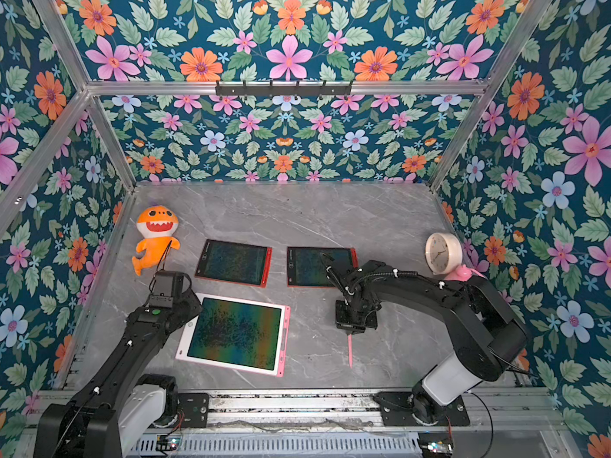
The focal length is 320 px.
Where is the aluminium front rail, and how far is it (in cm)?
(228, 409), 76.7 cm
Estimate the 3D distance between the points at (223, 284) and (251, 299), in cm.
9.8
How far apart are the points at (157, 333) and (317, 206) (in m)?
0.733
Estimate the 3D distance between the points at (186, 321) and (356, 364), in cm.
45.0
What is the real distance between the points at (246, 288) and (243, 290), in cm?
1.0
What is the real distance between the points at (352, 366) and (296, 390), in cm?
15.9
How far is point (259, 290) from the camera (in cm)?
95.4
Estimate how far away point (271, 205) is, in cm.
116.0
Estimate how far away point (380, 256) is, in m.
1.032
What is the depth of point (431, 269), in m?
0.988
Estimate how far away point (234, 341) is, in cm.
85.5
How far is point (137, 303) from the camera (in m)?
0.930
